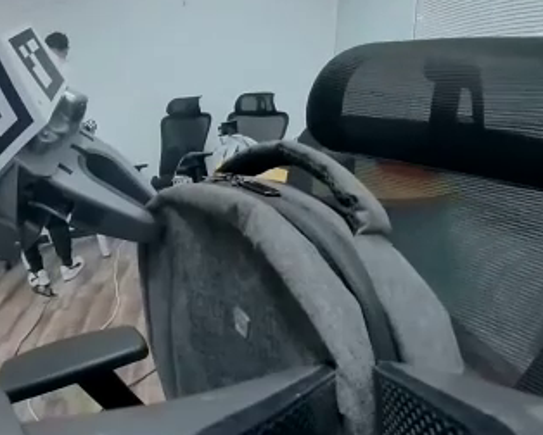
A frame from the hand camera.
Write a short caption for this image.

A grey bag resting on a mesh office chair, seen from a gripper's camera.

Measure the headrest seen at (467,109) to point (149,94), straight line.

They're about 268.7 centimetres apart.

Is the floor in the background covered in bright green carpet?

No, the floor is a brownish wood-look surface, not green carpet.

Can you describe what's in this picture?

A grey bag with a top handle sits on an office chair with gripper parts around it, while more office chairs and a person stand in the background of a room with pale walls.

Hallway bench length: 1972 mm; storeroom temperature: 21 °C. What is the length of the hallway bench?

1972 mm

